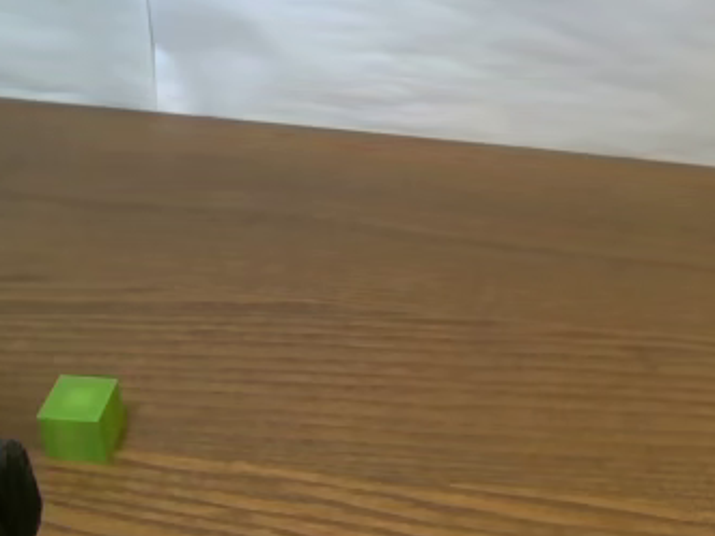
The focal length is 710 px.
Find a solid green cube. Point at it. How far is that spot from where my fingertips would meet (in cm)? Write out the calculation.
Where the fingertips would meet: pixel (380, 482), depth ~ 9.9 cm
Solid green cube: pixel (82, 416), depth ~ 29.6 cm
Forward = object depth - fingertip depth = 29.6 - 9.9 = 19.7 cm
Right of the fingertips ~ -12.5 cm
Down from the fingertips ~ 3.3 cm
Straight-line distance = sqrt(forward**2 + right**2 + down**2) = sqrt(19.7**2 + (-12.5)**2 + 3.3**2) = 23.6 cm
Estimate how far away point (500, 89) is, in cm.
61.1
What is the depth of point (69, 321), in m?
0.387
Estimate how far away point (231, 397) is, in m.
0.347
